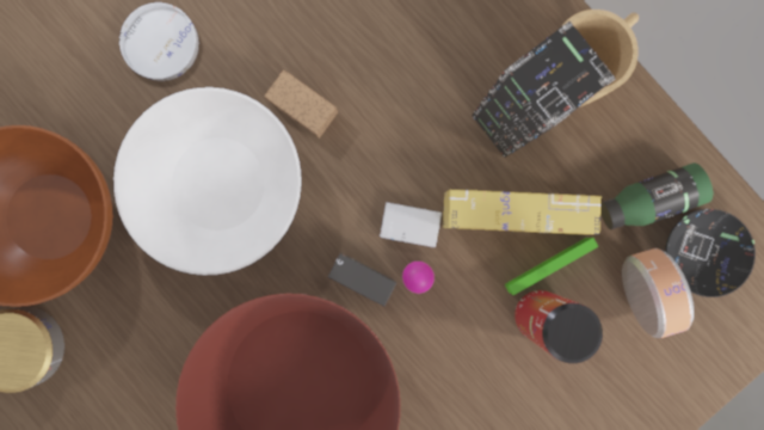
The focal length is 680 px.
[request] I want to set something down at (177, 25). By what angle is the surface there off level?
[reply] Approximately 0°.
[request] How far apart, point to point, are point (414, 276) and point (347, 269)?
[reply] Approximately 7 centimeters.
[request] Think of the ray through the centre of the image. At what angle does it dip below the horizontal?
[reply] Approximately 89°.
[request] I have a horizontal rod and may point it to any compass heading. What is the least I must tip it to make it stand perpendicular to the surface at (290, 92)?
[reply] Approximately 90°.
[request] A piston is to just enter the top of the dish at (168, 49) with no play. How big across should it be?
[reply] Approximately 8 centimeters.
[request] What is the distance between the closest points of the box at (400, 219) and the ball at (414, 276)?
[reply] Approximately 2 centimeters.
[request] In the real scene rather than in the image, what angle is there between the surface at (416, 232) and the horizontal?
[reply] Approximately 0°.
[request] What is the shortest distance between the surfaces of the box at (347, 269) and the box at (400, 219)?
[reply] Approximately 3 centimeters.
